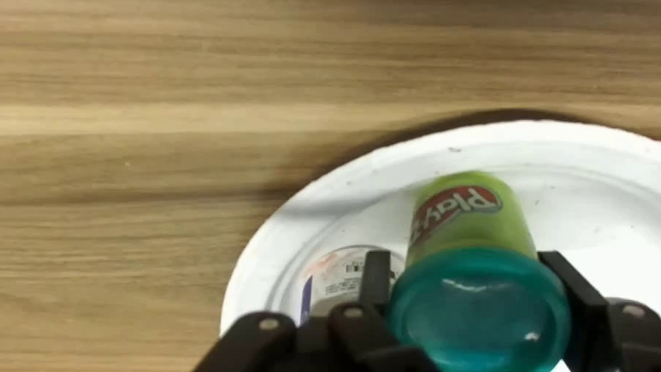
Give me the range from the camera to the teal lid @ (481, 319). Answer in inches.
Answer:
I'd estimate 5.8 in.
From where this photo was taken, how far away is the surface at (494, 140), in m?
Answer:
Close to 0.168 m.
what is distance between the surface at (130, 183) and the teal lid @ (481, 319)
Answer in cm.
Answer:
That's roughly 13.6 cm.
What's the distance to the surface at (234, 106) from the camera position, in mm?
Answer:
It's 184 mm away.
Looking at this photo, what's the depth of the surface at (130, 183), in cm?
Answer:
Depth: 20.6 cm.
